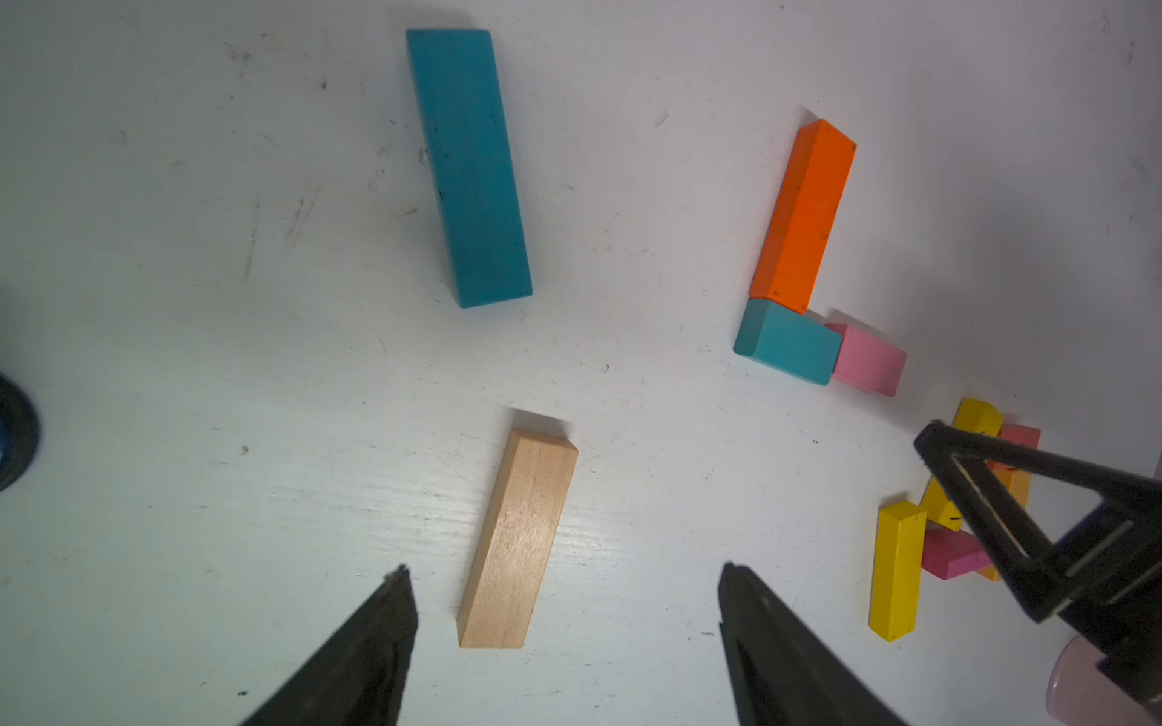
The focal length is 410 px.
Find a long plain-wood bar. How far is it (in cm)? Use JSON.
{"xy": [519, 534], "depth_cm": 17.5}
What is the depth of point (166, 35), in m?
0.125
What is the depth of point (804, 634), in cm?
7.2
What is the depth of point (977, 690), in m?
0.376
